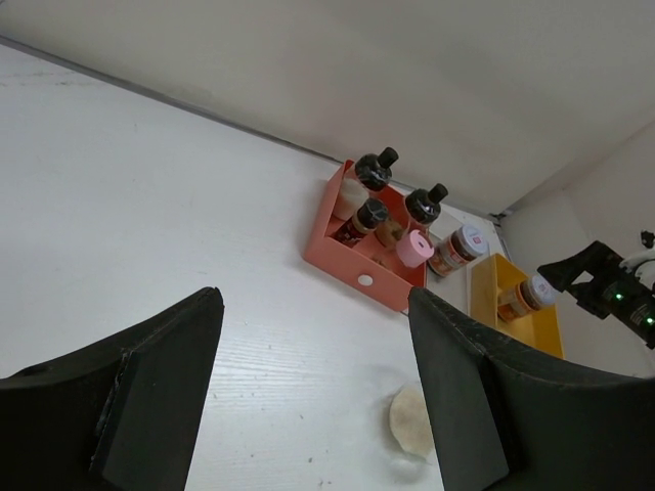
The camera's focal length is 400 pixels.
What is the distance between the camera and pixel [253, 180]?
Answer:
It's about 61.2 cm away.
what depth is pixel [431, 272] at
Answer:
Approximately 74.5 cm.
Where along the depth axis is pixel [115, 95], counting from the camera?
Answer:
I'd say 54.8 cm.
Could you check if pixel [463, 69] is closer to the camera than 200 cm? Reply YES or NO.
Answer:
YES
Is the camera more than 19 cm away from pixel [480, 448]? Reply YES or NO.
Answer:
NO
